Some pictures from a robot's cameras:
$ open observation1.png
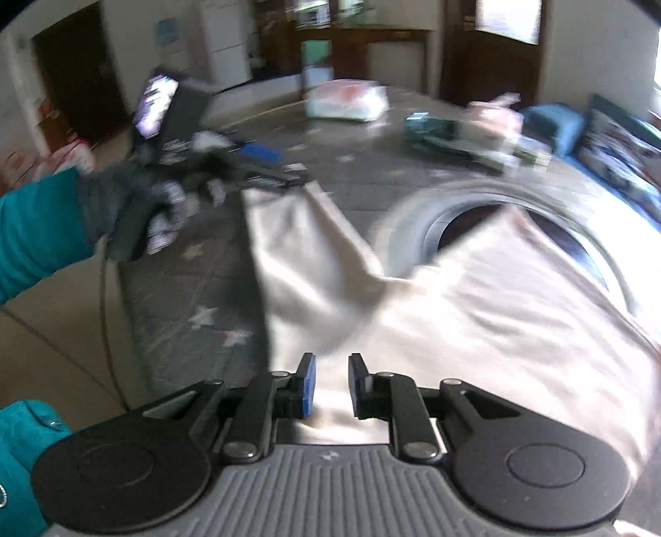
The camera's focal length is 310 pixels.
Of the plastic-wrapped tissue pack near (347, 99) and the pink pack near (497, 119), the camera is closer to the pink pack.
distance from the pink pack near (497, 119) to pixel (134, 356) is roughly 56.3 cm
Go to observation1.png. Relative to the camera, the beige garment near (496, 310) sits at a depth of 23.5 cm.
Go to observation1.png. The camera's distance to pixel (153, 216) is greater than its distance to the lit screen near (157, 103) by 6.2 cm.
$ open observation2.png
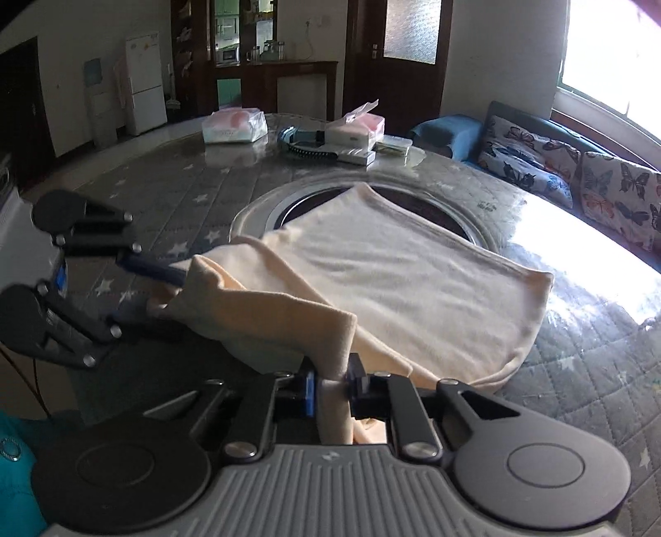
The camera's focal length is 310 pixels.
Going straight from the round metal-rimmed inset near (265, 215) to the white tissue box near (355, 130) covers 26.8 cm.
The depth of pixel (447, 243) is 33.9 cm.
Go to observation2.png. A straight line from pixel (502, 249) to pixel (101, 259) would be 50.0 cm long.
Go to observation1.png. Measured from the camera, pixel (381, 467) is 5.0 cm away.
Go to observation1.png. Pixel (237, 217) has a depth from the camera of 33.5 cm.
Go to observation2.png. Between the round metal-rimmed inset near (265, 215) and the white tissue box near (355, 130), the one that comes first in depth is the round metal-rimmed inset.
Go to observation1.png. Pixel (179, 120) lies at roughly 18.3 cm from the camera.
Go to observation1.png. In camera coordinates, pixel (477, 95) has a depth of 187.9 cm.
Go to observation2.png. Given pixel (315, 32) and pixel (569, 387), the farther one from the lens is pixel (315, 32).
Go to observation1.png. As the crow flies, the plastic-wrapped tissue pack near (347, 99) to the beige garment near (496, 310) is 44.2 cm.
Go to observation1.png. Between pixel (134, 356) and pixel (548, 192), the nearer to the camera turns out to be pixel (134, 356).
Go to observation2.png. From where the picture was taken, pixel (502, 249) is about 33.9 cm away.
